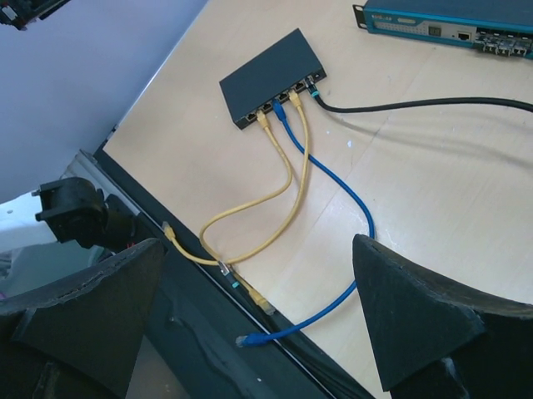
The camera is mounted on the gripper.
Q1. How much does the wrist need to advance for the fingertips to be even with the small black box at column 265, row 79 (centimeters)? Roughly is fine. Say it as you would aloud.
A1. thirty-nine centimetres

